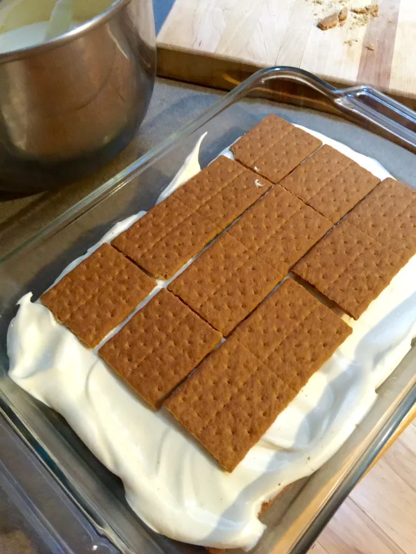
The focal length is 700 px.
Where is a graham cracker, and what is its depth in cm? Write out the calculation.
Pixel: (257, 372)
Opposite edges: (197, 439), (320, 304)
Apparent span = sqrt((320 - 197)**2 + (439 - 304)**2) = 183 px
Actual span ~ 11.2 cm
Depth = focal length * actual span / apparent span = 700 * 11.2 / 183 = 42.8 cm
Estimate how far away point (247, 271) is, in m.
0.466
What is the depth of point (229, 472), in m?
0.403
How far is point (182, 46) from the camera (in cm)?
56.3
